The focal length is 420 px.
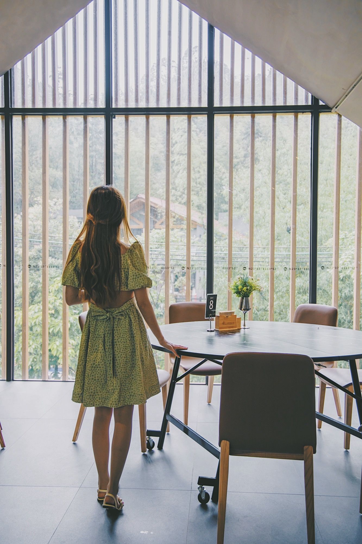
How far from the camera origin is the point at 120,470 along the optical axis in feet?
7.29

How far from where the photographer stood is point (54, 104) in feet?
14.8

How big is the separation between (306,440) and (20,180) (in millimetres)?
4012

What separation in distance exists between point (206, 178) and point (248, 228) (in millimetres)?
699

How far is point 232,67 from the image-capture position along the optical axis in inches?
173

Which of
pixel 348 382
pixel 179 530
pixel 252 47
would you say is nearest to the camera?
pixel 179 530

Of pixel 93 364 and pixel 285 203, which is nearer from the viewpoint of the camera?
pixel 93 364

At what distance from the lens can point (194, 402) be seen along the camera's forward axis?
3971 mm

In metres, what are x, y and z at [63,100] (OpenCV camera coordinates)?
(-1.26, -1.83, 4.51)

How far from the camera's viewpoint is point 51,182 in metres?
4.60

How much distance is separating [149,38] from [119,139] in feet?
3.58

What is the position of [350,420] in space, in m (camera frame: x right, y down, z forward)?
(1.20, 1.05, 2.97)

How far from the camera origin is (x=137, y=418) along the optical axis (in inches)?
139

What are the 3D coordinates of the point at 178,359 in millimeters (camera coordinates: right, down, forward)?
(-17, 600, 2879)

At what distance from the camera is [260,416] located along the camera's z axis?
1864mm

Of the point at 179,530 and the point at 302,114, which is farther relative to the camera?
the point at 302,114

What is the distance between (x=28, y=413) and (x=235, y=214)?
9.15ft

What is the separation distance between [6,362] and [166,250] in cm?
212

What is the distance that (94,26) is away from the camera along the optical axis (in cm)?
446

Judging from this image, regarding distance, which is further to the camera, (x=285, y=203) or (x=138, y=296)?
(x=285, y=203)

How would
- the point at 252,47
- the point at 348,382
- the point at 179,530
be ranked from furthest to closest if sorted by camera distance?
the point at 252,47 → the point at 348,382 → the point at 179,530

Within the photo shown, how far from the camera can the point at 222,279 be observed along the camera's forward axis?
4562mm

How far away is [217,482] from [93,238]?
1524mm
